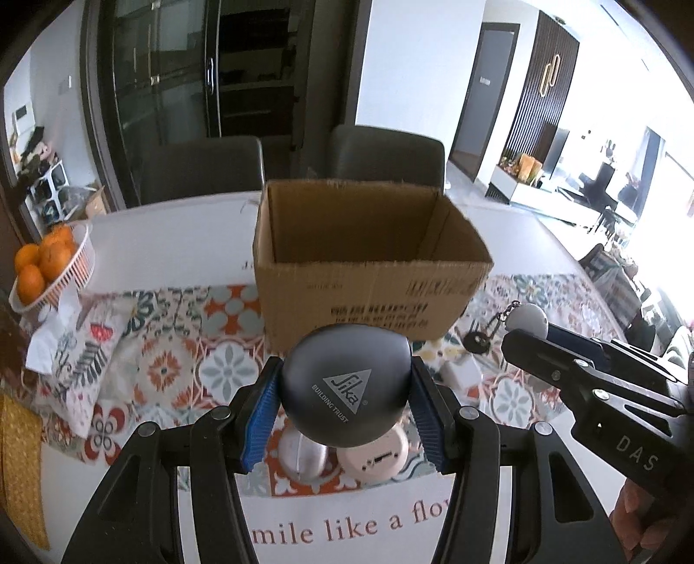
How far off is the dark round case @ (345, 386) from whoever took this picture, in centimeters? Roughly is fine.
10
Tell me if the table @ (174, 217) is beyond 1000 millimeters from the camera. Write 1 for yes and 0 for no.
0
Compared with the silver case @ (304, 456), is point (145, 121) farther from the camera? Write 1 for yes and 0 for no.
1
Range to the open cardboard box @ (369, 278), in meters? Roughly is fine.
0.23
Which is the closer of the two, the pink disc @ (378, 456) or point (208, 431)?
point (208, 431)
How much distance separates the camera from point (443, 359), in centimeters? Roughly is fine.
33
